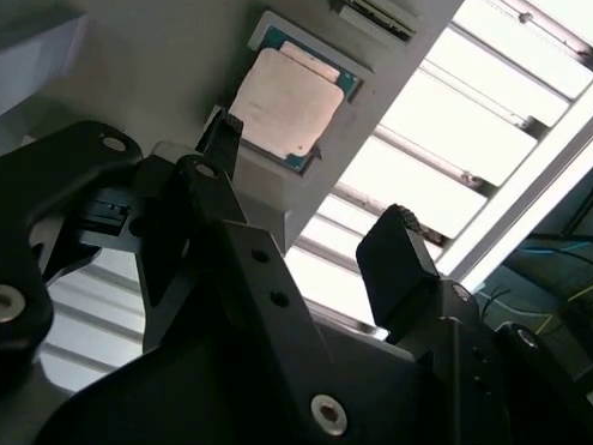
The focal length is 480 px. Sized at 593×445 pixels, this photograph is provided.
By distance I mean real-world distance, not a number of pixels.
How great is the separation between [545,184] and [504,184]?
2.3cm

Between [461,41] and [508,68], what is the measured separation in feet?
0.095

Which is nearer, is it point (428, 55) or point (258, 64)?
point (258, 64)

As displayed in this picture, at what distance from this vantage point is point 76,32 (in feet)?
0.667

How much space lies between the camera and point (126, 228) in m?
0.105

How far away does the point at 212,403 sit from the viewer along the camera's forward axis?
7.0 cm

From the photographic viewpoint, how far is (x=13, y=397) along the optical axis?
60mm

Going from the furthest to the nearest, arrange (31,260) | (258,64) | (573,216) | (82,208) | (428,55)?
(573,216), (428,55), (258,64), (82,208), (31,260)

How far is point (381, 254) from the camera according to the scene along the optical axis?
149 mm

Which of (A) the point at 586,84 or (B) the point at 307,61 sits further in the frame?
(A) the point at 586,84

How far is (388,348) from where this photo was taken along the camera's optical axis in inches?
3.83

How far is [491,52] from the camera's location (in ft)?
0.747

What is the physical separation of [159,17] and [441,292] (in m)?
0.169

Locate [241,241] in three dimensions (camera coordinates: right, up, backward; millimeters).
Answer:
(-11, -4, -91)

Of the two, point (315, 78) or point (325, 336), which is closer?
point (325, 336)

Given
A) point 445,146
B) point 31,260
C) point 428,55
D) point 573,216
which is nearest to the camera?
point 31,260

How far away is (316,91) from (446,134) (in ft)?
0.260

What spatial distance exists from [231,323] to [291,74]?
15.3cm

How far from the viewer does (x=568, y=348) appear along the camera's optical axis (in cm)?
148.0

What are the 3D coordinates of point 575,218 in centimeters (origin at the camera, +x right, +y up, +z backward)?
(70.8, 1.0, -122.2)

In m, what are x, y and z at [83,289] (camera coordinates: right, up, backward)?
(-0.134, -0.042, -0.295)

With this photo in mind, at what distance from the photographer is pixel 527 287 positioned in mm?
1337
